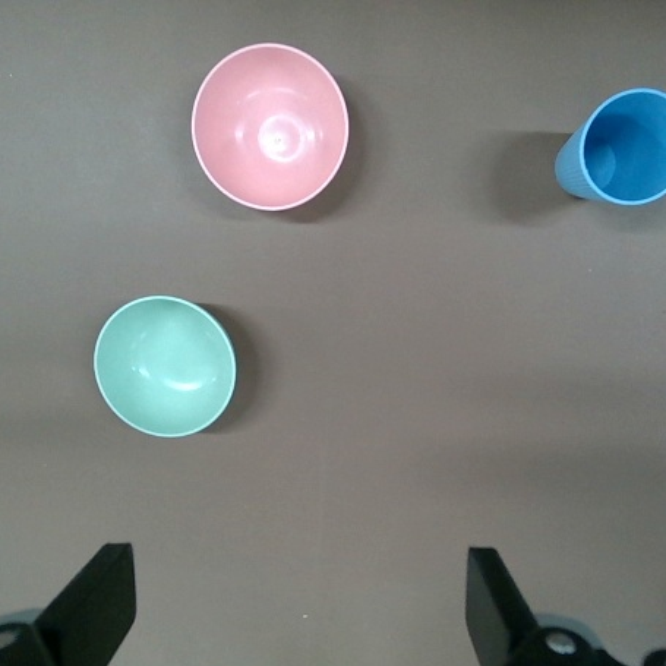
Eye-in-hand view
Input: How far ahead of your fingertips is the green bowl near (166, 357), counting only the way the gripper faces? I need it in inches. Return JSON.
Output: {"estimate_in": 16.5}
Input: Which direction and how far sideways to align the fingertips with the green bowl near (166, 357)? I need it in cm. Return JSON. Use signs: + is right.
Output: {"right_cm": -16.6}
